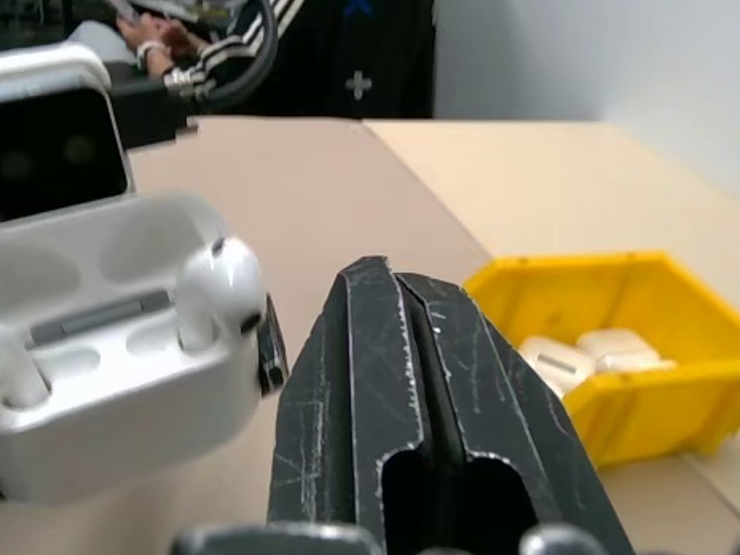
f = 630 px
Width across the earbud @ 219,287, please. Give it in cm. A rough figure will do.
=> 2 centimetres
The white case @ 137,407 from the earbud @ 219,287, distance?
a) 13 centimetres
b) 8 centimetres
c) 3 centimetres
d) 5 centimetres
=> c)
